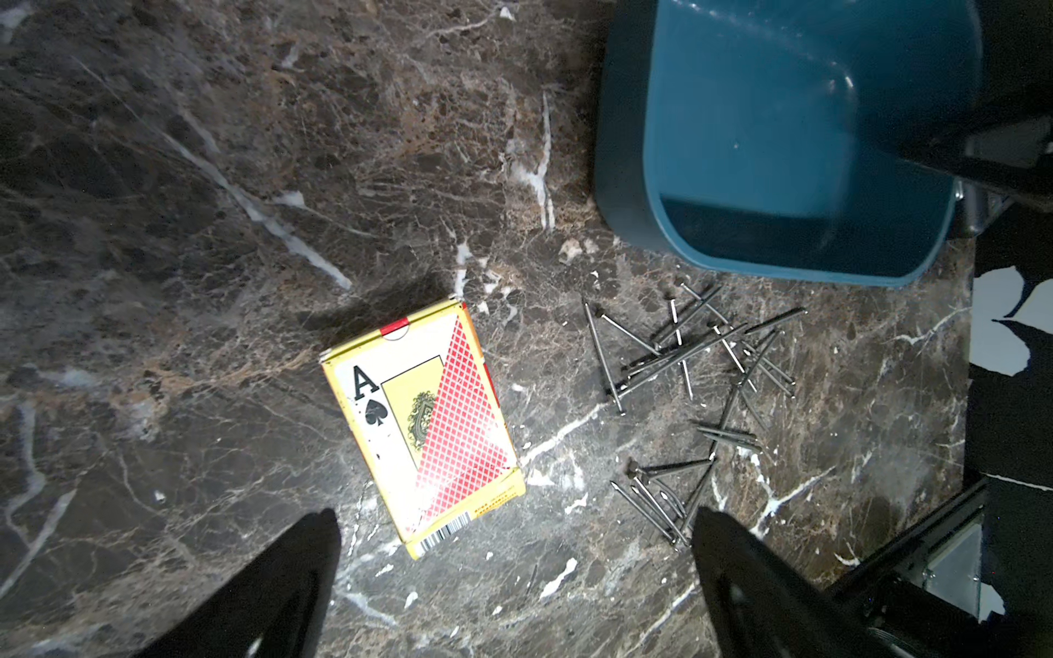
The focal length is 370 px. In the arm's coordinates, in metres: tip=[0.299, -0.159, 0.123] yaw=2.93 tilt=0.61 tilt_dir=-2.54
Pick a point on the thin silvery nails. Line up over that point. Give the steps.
Thin silvery nails: pixel (684, 364)
Going straight down, the gripper lands at: (436, 425)
Gap right in the picture ≈ 0.183 m
Gap up in the picture ≈ 0.013 m
Picture right, in the arm's axes = (cos(yaw), sin(yaw)) = (cos(2.93), sin(2.93)) = (-0.978, 0.210)
Picture up, in the arm's axes = (-sin(yaw), cos(yaw)) = (-0.210, -0.978)
Move = gap right × picture right + gap up × picture up = 0.183 × (-0.978, 0.210) + 0.013 × (-0.210, -0.978) = (-0.182, 0.026) m
New position = tip + move = (0.299, -0.159) + (-0.182, 0.026) = (0.117, -0.133) m
Distance to move = √((-0.182)² + 0.026²) = 0.184 m
Already lined up (within 0.02 m)? 0.184 ≥ 0.02, so no
